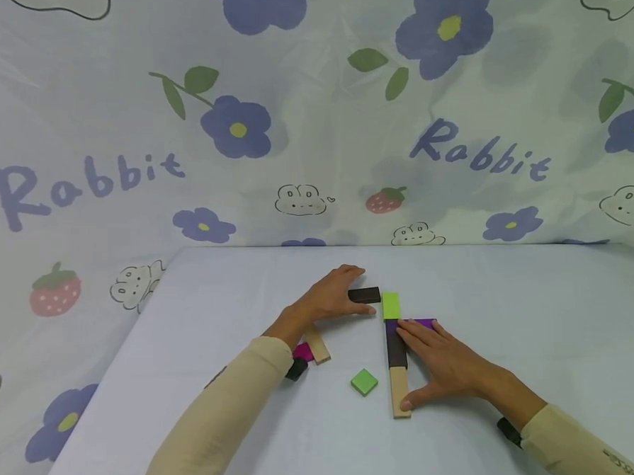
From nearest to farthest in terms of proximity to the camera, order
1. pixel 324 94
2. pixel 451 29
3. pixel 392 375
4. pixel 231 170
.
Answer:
pixel 451 29 → pixel 324 94 → pixel 392 375 → pixel 231 170

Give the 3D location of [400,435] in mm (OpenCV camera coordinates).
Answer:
(115, 303, 446)

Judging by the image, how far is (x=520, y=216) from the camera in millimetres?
605

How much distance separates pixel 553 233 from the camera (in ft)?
2.089

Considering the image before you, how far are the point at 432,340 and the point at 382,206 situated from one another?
10.95 inches

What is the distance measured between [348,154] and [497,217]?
0.342 metres

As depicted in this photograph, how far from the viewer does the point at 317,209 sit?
63.5 cm

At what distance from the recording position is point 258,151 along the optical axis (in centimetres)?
53.6

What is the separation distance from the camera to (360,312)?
56.0 centimetres

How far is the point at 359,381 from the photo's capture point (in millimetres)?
496

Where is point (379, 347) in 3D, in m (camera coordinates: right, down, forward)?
(0.103, 0.202, 0.538)

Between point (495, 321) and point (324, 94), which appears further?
point (495, 321)

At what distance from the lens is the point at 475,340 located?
0.504 meters

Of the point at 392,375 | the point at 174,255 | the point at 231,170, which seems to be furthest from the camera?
the point at 174,255

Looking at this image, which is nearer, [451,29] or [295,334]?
[451,29]

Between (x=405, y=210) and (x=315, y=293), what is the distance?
0.802 feet

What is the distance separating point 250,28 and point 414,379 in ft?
1.876

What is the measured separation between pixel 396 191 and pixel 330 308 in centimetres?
25.2

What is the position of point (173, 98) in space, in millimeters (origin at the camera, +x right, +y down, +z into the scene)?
(-196, -215, 495)

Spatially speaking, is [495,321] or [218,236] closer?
[495,321]

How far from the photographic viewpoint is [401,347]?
52.9 cm

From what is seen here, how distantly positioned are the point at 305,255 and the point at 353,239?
0.110 m

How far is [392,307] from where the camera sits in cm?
58.0
